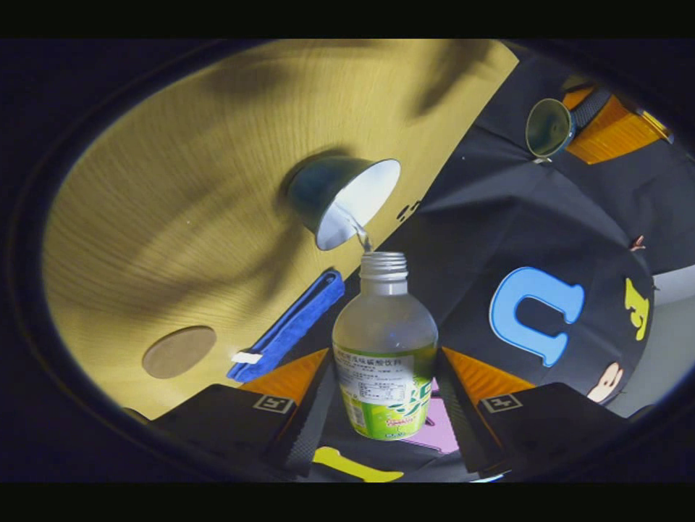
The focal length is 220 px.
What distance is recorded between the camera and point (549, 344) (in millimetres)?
332

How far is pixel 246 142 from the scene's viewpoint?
100 millimetres

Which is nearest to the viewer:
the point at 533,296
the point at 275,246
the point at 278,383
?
the point at 278,383

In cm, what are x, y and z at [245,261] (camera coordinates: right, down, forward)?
(-9.5, -0.2, 18.5)

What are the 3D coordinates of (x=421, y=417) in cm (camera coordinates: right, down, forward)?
(4.6, 12.4, 10.8)

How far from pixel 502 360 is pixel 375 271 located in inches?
19.19

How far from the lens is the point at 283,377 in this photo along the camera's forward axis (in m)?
0.10

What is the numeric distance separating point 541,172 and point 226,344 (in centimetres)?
88.4

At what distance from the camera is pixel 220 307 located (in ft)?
0.60

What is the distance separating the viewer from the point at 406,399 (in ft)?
0.33

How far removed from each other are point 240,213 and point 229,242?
2.7 centimetres

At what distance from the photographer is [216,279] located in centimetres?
16.0

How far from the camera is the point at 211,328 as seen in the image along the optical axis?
0.596 feet

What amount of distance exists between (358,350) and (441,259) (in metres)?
0.50

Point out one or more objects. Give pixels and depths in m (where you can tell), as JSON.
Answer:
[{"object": "lid", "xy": [548, 128]}, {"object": "clear water bottle", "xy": [384, 341]}, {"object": "round brown coaster", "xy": [178, 351]}, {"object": "wooden table", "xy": [174, 182]}, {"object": "folded blue cloth", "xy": [287, 326], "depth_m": 0.341}, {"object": "dark teal teacup", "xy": [341, 199]}]

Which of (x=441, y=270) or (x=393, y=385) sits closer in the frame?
(x=393, y=385)

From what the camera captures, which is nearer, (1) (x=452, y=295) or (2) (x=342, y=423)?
(2) (x=342, y=423)

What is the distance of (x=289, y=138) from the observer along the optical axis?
12.7cm
